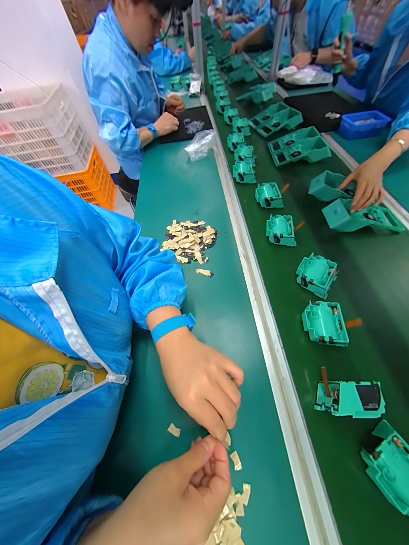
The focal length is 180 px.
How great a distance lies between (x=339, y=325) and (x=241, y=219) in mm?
355

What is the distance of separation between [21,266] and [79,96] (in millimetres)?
1958

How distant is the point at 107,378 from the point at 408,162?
3.539ft

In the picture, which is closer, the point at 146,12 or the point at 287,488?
the point at 287,488

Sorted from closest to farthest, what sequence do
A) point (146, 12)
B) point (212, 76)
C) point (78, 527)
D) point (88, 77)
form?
point (78, 527), point (146, 12), point (88, 77), point (212, 76)

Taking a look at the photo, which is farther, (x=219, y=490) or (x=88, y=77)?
(x=88, y=77)

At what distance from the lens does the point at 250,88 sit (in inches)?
44.11

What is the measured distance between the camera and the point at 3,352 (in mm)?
159

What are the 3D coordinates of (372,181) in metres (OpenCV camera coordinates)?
(0.435, -0.235, 0.472)

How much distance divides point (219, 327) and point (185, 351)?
0.16m

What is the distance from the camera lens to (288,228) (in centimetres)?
46.7

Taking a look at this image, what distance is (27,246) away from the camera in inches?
7.26

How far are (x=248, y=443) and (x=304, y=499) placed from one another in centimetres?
8.7

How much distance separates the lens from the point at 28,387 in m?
0.17

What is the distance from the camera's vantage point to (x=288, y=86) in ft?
3.59

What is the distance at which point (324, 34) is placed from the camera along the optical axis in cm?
113.4

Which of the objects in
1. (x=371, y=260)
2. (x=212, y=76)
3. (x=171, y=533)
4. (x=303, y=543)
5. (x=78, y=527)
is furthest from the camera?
(x=212, y=76)

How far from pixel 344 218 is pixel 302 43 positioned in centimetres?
169.4

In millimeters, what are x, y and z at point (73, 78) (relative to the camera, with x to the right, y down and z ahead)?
(-946, -1399, 1313)

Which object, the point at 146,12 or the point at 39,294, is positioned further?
the point at 146,12

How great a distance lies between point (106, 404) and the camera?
22.4 cm

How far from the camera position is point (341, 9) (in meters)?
1.05

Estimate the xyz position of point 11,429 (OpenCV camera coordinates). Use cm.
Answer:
(-14.5, 11.8, 13.7)
